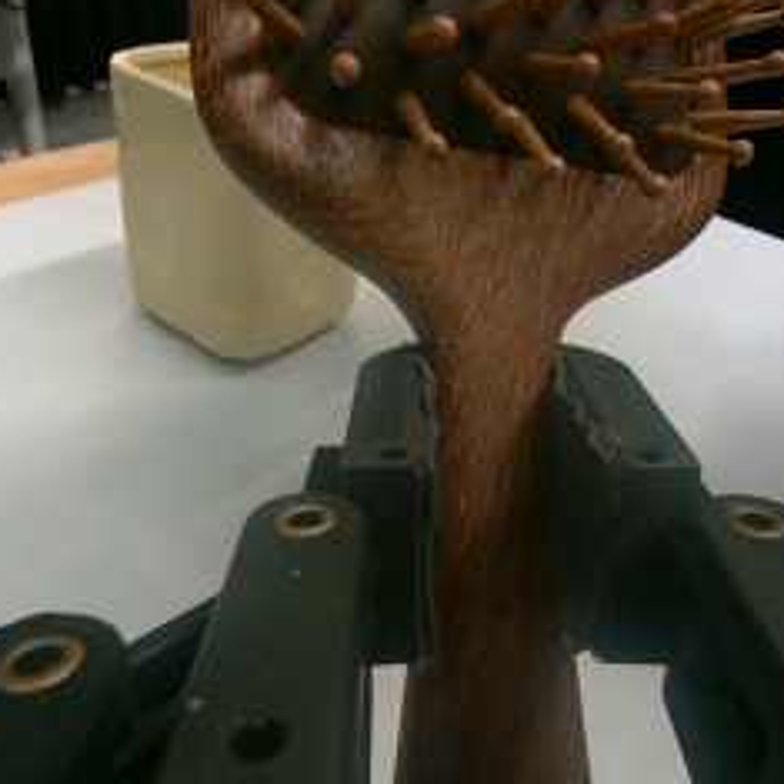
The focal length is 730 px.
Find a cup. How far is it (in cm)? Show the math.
Location: (235, 281)
Opposite edges: (114, 105), (288, 345)
Size in the image = sqrt((288 - 114)**2 + (345 - 105)**2) = 296 px
Real size ~ 11.4 cm
Distance from the camera = focal length * real size / size in the image = 730 * 11.4 / 296 = 28.1 cm
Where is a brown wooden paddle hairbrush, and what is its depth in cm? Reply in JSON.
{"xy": [475, 125], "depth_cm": 7.8}
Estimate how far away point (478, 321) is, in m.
0.080
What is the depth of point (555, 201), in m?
0.080
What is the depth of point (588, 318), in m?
0.388
